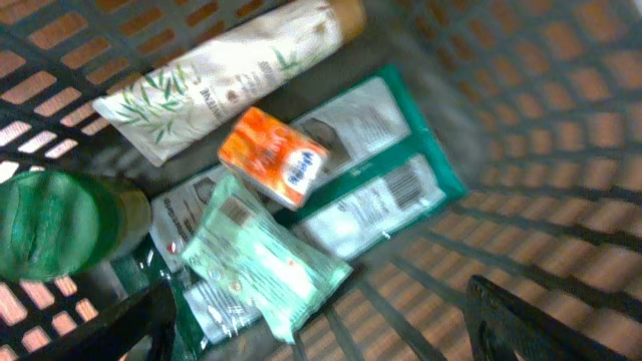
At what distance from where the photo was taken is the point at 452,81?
0.974 ft

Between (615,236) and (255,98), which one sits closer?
(615,236)

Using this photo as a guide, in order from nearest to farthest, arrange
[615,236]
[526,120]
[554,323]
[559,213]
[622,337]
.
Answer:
[554,323] < [622,337] < [615,236] < [559,213] < [526,120]

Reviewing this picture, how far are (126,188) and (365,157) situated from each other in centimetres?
19.2

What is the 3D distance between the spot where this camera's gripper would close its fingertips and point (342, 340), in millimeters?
149

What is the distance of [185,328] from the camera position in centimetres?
26.9

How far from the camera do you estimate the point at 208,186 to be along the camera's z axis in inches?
10.88

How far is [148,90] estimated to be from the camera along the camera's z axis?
8.81 inches

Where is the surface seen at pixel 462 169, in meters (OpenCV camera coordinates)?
(0.133, -0.011, 0.307)

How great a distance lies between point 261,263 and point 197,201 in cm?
8.1

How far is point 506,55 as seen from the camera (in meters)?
0.24

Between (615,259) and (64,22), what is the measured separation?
29.6cm

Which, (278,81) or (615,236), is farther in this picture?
(278,81)

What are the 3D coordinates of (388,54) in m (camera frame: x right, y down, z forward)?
(0.063, -0.119, 0.306)

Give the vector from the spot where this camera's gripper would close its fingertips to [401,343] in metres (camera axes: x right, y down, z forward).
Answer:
(0.047, 0.061, 0.093)

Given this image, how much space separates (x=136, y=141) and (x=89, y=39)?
9.2 cm

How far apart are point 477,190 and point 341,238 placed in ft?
0.43

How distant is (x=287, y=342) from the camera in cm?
25.5

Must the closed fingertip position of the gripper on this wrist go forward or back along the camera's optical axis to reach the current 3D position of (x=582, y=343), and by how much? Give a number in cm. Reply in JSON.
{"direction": "back", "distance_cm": 3.2}

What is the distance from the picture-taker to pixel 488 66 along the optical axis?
0.26 meters

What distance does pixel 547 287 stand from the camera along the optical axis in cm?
16.7

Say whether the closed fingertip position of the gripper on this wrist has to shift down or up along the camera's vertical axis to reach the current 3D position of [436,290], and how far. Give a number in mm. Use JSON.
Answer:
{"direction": "down", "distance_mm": 38}

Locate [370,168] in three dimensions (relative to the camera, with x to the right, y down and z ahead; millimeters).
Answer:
(43, -11, 289)

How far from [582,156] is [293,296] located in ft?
0.73

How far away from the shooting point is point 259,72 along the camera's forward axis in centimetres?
25.4

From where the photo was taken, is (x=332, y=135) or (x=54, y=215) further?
(x=332, y=135)

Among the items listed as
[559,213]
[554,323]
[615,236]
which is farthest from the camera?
[559,213]
